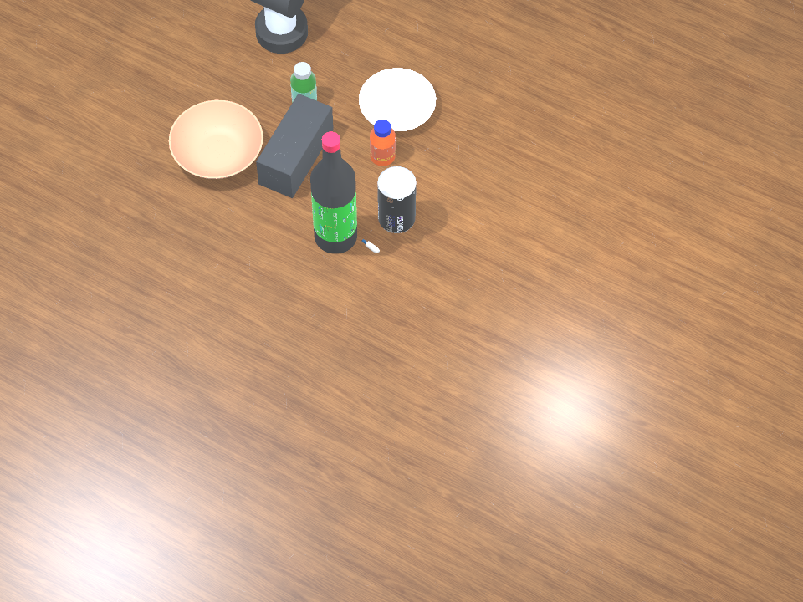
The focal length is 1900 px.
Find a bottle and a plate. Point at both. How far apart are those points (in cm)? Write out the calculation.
Bottle: at (382, 143), depth ≈ 336.2 cm
Plate: at (397, 99), depth ≈ 348.8 cm
Gap in the image plane ≈ 9.5 cm
Depth gap = 348.8 − 336.2 = 12.6 cm
Distance = √(gap in the image plane² + depth gap²) = √(9.5² + 12.6²) = 15.8 cm
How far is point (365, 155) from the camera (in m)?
3.432
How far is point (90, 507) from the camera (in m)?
3.096
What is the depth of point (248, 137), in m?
3.431
